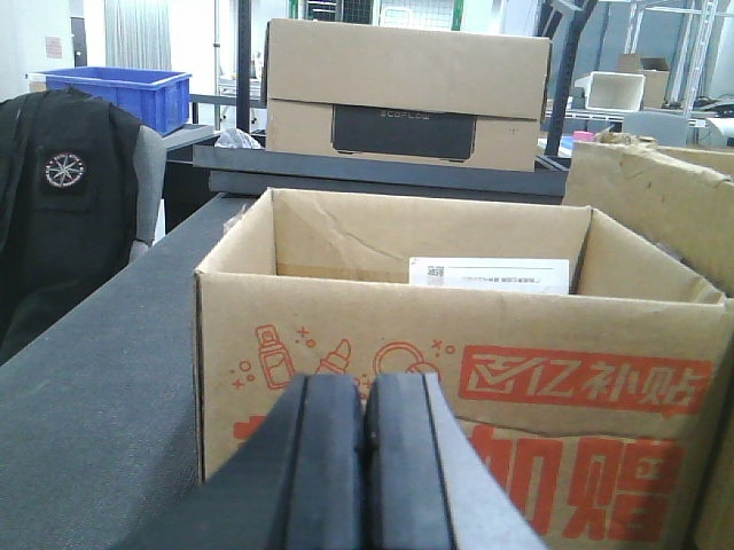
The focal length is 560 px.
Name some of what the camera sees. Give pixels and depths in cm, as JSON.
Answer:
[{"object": "dark ledge", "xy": [343, 171], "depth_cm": 96.9}]

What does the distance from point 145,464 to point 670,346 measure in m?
0.29

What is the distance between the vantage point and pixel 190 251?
0.72 meters

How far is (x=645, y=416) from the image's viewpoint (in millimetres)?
226

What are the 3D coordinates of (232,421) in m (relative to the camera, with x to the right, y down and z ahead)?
(-0.052, 0.073, 0.242)

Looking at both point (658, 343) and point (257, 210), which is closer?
point (658, 343)

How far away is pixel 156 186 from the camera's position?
1.14 meters

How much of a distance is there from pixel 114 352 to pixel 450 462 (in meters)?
0.44

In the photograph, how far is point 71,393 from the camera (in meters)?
0.40

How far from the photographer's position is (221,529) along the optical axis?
0.06 meters

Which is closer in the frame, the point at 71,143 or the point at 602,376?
the point at 602,376

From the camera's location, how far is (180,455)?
0.35 metres

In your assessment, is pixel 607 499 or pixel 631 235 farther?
pixel 631 235

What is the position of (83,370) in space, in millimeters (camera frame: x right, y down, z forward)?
(-206, 92, 435)

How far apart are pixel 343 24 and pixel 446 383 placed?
81.3cm

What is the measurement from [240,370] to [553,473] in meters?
0.14

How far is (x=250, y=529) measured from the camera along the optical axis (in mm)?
62

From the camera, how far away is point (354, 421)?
0.09m
